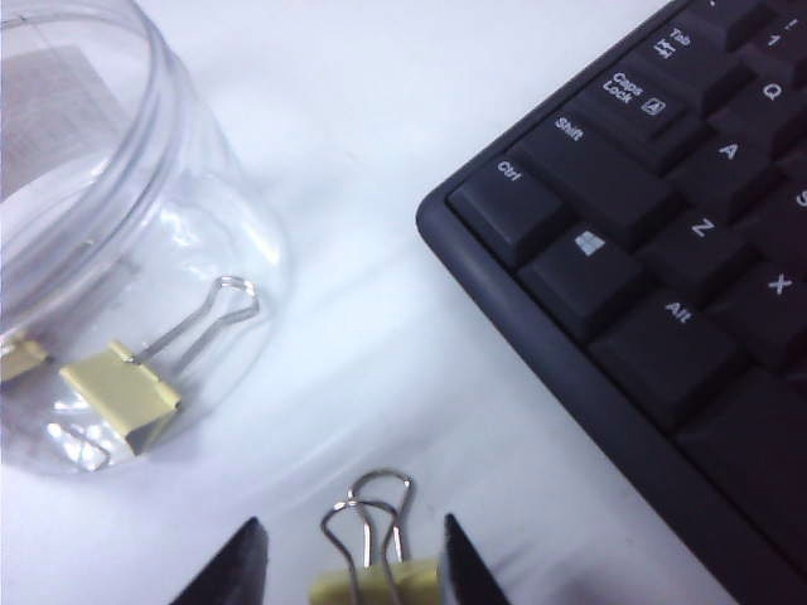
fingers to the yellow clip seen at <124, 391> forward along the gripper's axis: 0.048 meters
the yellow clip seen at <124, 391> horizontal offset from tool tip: Left: 0.064 meters
